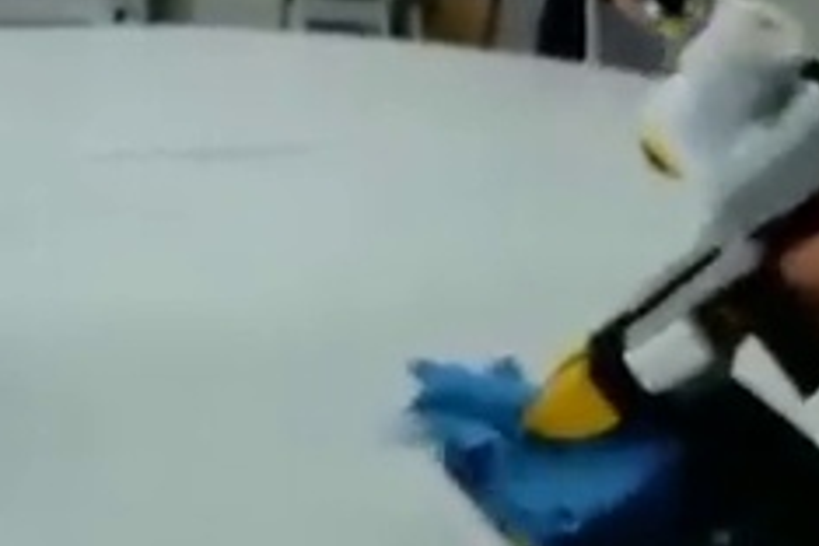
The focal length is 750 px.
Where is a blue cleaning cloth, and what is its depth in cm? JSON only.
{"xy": [547, 488], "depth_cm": 30.3}
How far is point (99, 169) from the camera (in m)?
0.562
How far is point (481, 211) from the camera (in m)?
0.617
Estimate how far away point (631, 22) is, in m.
1.684
